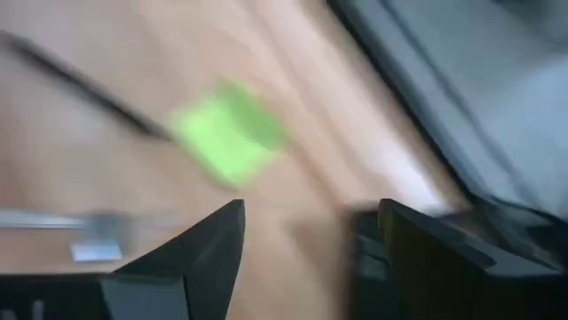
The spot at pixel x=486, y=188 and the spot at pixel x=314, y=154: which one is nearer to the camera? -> The spot at pixel x=314, y=154
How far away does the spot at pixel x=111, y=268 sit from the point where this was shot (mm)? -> Around 190 mm
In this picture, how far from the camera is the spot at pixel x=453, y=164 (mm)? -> Around 313 mm
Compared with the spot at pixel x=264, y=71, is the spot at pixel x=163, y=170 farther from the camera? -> Nope
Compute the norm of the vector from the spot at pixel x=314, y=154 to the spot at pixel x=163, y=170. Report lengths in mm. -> Around 128 mm
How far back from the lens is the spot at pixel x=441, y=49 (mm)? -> Around 371 mm
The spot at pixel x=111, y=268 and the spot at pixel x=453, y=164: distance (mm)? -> Around 330 mm
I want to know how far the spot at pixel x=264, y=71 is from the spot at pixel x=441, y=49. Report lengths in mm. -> Around 248 mm
